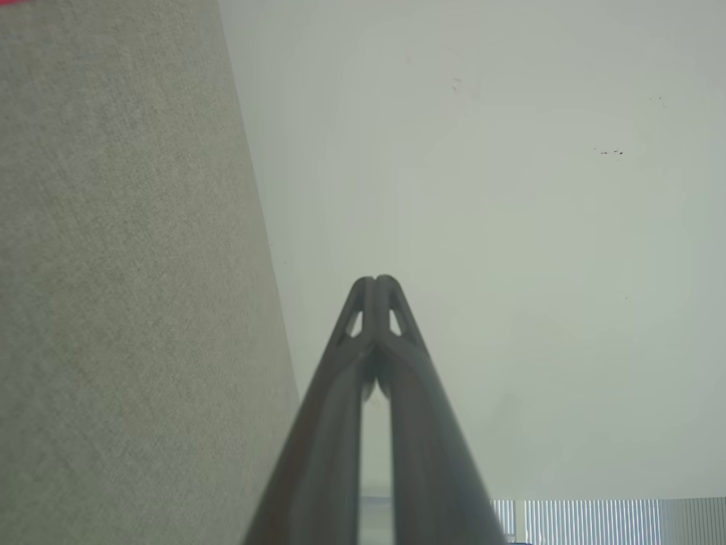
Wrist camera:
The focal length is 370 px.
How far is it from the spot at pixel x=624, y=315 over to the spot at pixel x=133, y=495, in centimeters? Close to 82.8 centimetres.
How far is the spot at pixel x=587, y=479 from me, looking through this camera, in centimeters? Depth: 96.0 centimetres.
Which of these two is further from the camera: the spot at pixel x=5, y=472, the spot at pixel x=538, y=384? The spot at pixel x=538, y=384 sits farther back.
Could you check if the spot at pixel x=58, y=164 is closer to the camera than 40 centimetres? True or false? true
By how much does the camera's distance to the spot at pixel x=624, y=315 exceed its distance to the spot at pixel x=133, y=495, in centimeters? Around 50.5 centimetres, I think.
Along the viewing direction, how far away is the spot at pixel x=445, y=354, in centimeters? Its depth is about 82.0 centimetres.
